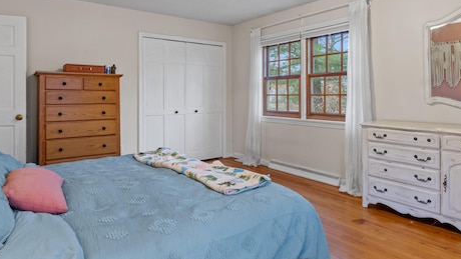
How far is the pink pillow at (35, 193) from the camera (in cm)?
145.9
